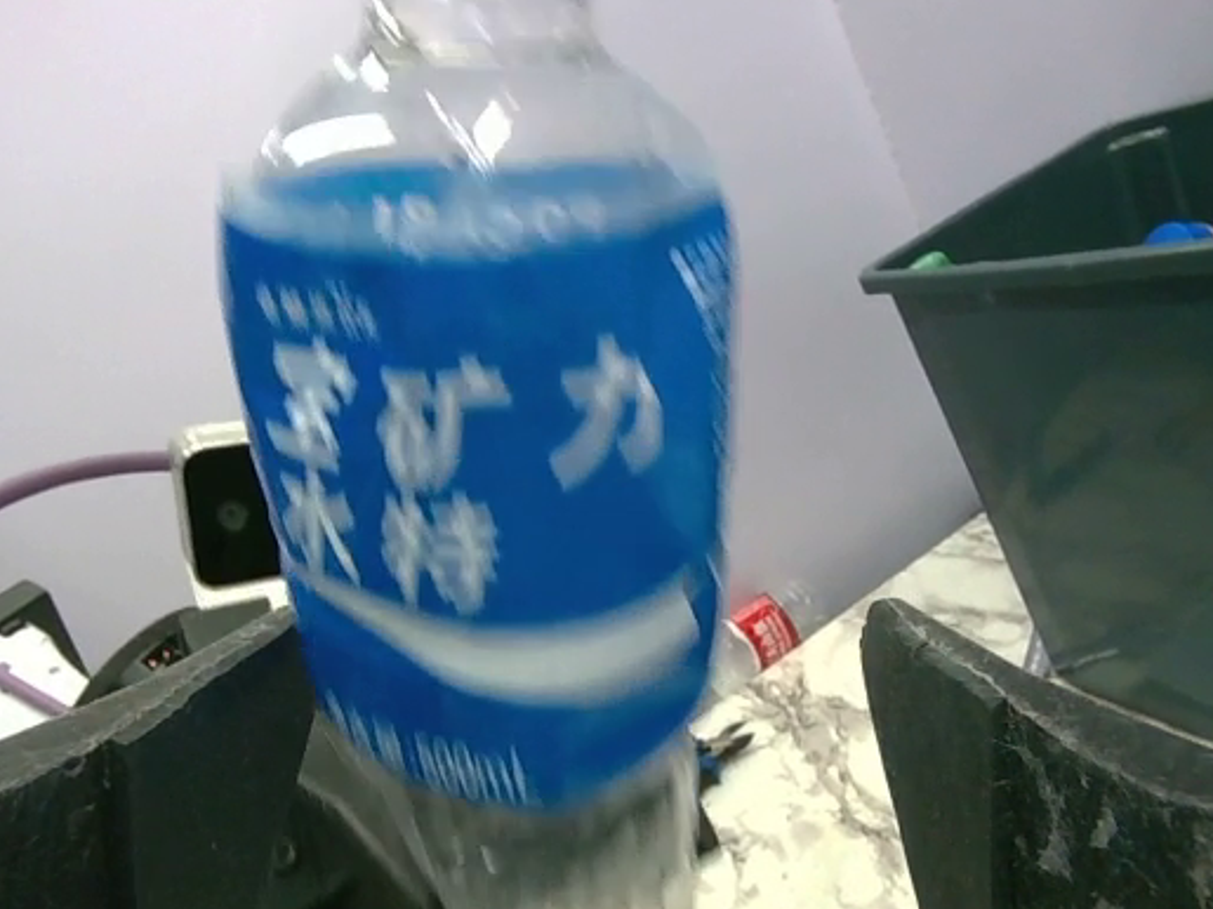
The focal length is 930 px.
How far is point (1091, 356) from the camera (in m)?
0.465
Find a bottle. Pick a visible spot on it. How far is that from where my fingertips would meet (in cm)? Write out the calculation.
Where the fingertips would meet: pixel (588, 625), depth ≈ 14.9 cm
Bottle: pixel (479, 239), depth ≈ 8.3 cm
Ahead = object depth - fingertip depth = 8.3 - 14.9 = -6.6 cm
Right of the fingertips ≈ -0.7 cm
Down from the fingertips ≈ -4.3 cm
Straight-line distance = √(ahead² + right² + down²) = √((-6.6)² + (-0.7)² + (-4.3)²) = 7.9 cm
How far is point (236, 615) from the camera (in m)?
0.228
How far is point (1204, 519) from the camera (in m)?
0.470
